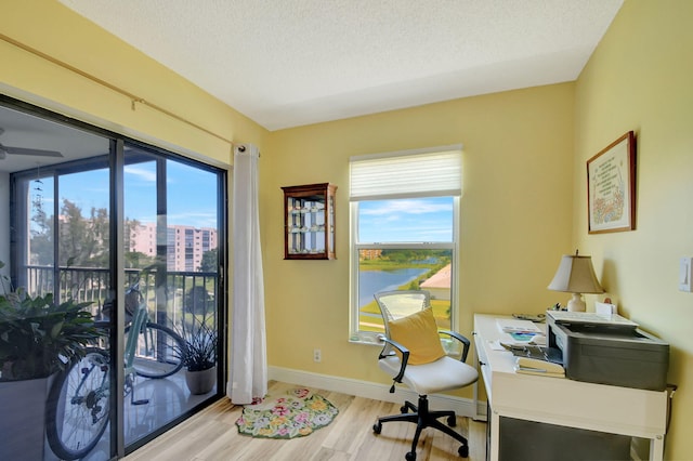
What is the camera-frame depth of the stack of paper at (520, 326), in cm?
197.6
